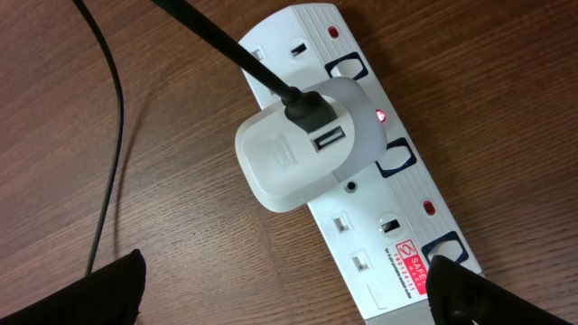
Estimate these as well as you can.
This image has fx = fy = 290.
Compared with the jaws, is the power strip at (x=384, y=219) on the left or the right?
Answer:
To grasp the power strip at (x=384, y=219), the jaws have to slide right.
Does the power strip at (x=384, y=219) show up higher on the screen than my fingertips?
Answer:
Yes.
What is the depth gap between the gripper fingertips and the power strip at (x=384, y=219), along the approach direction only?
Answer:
The remaining forward travel before the fingers are even with the power strip at (x=384, y=219) is 54mm.
